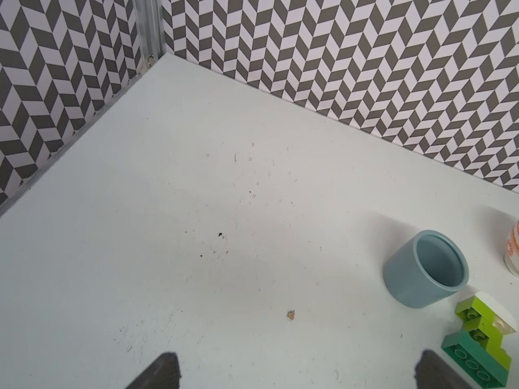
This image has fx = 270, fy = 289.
If the robot turned its wrist camera as little as possible so that the grey-blue cup just slipped out of view, would it turn right or left?
Answer: left
Would turning the camera right swing it away from or toward the grey-blue cup?
Answer: toward
